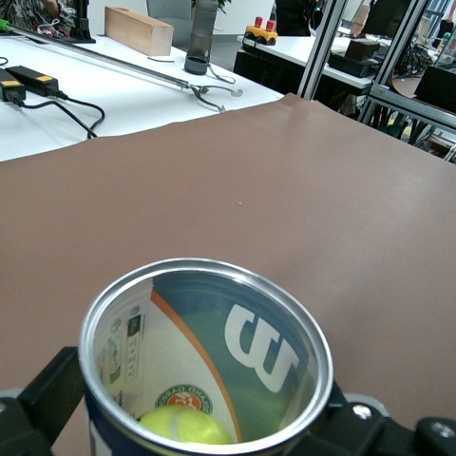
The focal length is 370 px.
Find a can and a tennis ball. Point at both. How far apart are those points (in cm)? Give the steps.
Can: at (202, 334), depth ≈ 16.4 cm
Tennis ball: at (183, 423), depth ≈ 15.4 cm
Gap in the image plane ≈ 3.5 cm
Depth gap = 16.4 - 15.4 = 1.0 cm
Total distance = √(gap in the image plane² + depth gap²) = √(3.5² + 1.0²) = 3.6 cm
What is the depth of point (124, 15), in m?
1.231
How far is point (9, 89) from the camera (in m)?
0.711
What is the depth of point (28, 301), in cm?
35.8
